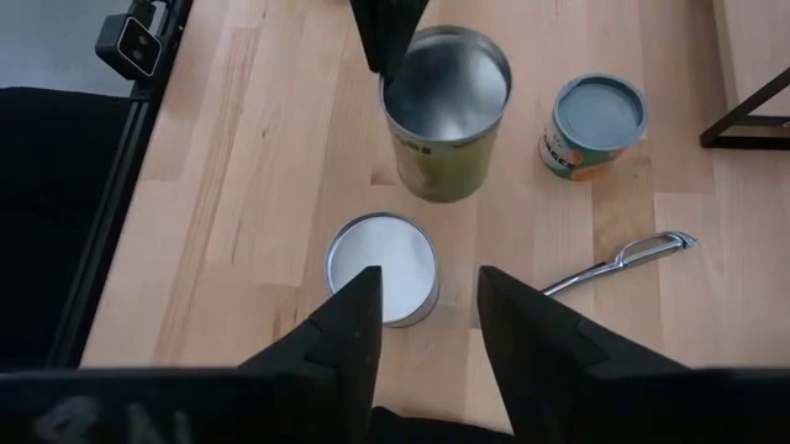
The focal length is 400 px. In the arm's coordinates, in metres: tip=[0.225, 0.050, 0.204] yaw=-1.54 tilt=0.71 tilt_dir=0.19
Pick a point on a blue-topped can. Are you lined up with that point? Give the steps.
Blue-topped can: pixel (595, 123)
Spot straight below the gripper: (442, 339)
Error right in the picture ≈ 0.121 m
Error up in the picture ≈ 0.149 m
Picture right, in the arm's axes = (cos(yaw), sin(yaw)) = (cos(-1.54), sin(-1.54)) = (0.031, -1.000)
Picture up, in the arm's axes = (-sin(yaw), cos(yaw)) = (1.000, 0.031)
Move = error right × picture right + error up × picture up = 0.121 × (0.031, -1.000) + 0.149 × (1.000, 0.031) = (0.153, -0.116) m
Goal = tip + move = (0.225, 0.050) + (0.153, -0.116) = (0.378, -0.066) m
Distance to move = √(0.153² + (-0.116)²) = 0.192 m
Lined up (within 0.02 m)? 0.192 ≥ 0.02, so no
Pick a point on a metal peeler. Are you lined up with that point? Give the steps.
Metal peeler: pixel (617, 262)
Spot straight below the gripper: (442, 339)
Error right in the picture ≈ 0.135 m
Error up in the picture ≈ 0.054 m
Picture right, in the arm's axes = (cos(yaw), sin(yaw)) = (cos(-1.54), sin(-1.54)) = (0.031, -1.000)
Picture up, in the arm's axes = (-sin(yaw), cos(yaw)) = (1.000, 0.031)
Move = error right × picture right + error up × picture up = 0.135 × (0.031, -1.000) + 0.054 × (1.000, 0.031) = (0.058, -0.133) m
Goal = tip + move = (0.225, 0.050) + (0.058, -0.133) = (0.283, -0.083) m
Distance to move = √(0.058² + (-0.133)²) = 0.145 m
Lined up (within 0.02 m)? 0.145 ≥ 0.02, so no
